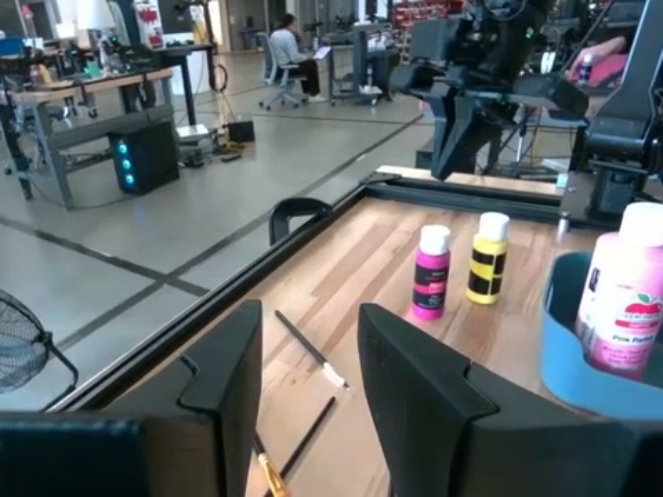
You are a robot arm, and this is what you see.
**Question:** How close are the fingertips to the pink bottle at (637, 261), distance-wise (cm)? Reply in plain English.
**Answer:** The gap from the gripper tips to the pink bottle at (637, 261) is around 30.2 cm.

